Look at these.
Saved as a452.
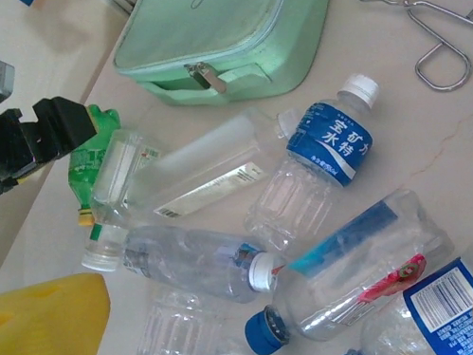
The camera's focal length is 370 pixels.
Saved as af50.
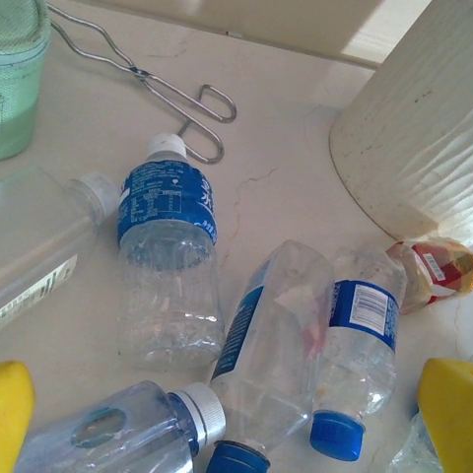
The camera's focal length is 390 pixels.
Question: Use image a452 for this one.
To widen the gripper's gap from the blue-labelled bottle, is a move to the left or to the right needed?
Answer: left

